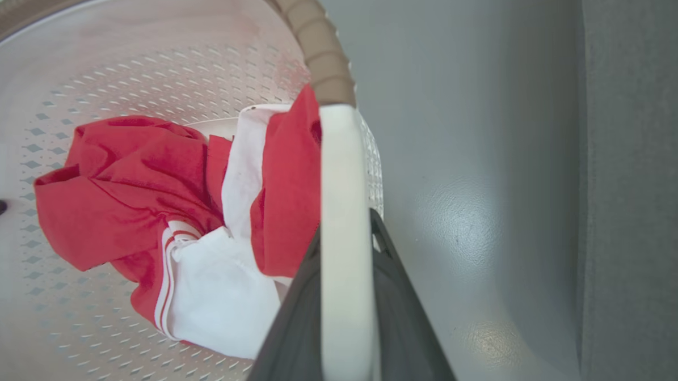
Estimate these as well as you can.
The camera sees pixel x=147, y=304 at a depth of 6.9 in.
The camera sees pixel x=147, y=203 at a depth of 6.5 in.
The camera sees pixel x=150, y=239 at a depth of 6.7 in.
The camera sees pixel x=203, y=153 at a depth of 7.6 in.
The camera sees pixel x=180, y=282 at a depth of 6.4 in.
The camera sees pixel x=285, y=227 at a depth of 5.1 in.
